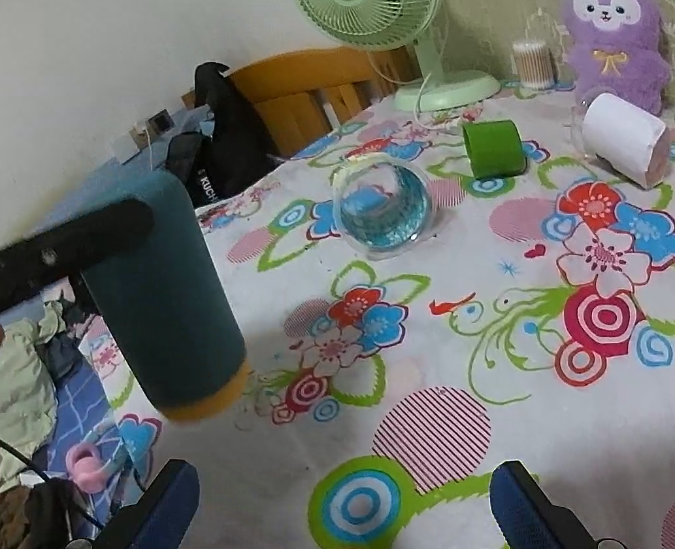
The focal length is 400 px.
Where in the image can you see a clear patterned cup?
(387, 209)

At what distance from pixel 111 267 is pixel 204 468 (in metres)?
0.149

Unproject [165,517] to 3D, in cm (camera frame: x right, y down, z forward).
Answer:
(-4.4, 5.8, 8.1)

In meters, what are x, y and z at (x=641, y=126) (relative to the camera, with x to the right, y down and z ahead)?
(0.239, -0.135, 0.242)

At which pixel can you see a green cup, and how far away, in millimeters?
(491, 147), 323 millimeters

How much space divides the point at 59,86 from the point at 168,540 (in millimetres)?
1564

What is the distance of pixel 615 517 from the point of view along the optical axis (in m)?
0.117

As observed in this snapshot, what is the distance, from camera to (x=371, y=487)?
0.175 m

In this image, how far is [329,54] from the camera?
773 millimetres

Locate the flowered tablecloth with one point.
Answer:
[576,366]

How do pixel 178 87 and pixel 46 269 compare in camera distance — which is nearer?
pixel 46 269

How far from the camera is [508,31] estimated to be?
0.523 metres

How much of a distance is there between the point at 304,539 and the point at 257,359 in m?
0.139

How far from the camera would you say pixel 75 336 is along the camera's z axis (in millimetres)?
1119

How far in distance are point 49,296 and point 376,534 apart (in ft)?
4.685

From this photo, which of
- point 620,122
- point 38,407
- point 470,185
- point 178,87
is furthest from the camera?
point 178,87

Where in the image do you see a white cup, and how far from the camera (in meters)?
(625, 137), 0.253 meters

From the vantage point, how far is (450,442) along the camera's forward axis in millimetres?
178

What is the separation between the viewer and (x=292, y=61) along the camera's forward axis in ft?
2.830

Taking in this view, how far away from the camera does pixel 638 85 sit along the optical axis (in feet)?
1.137

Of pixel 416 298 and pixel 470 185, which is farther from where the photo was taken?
pixel 470 185
